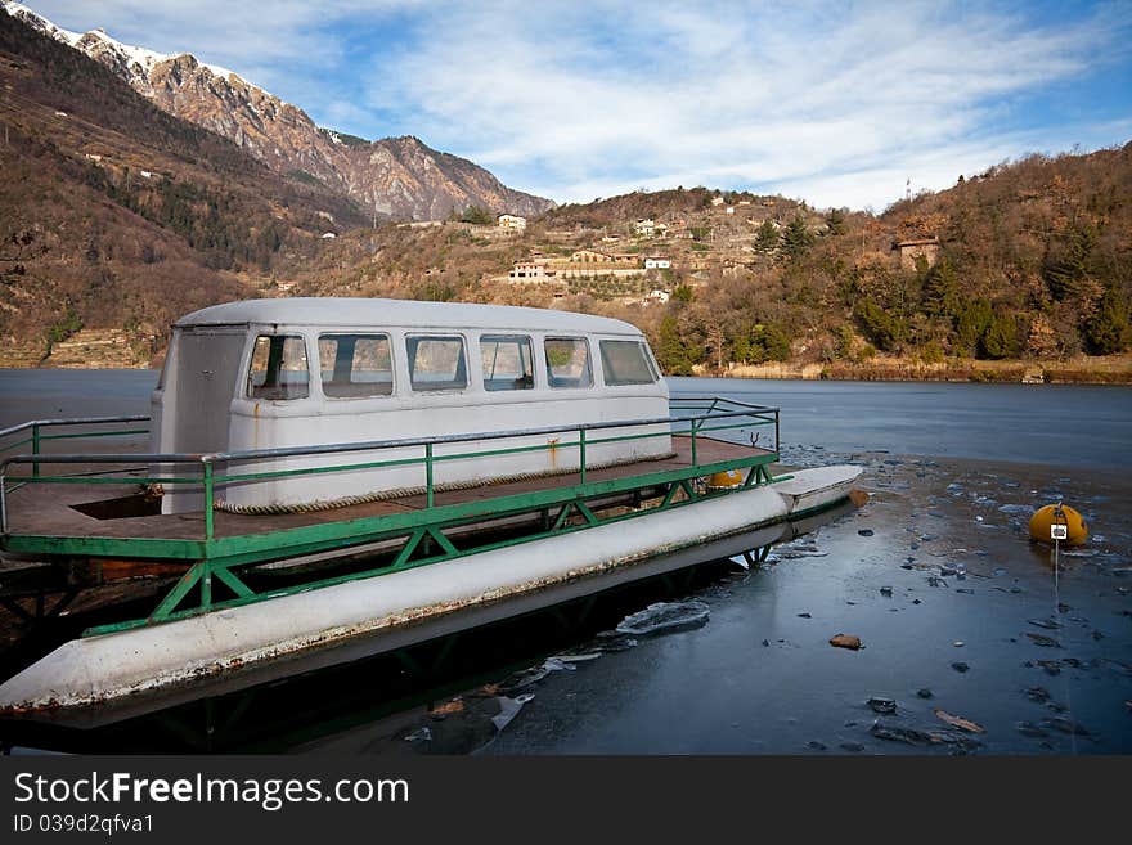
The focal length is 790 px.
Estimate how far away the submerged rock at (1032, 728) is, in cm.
698.0
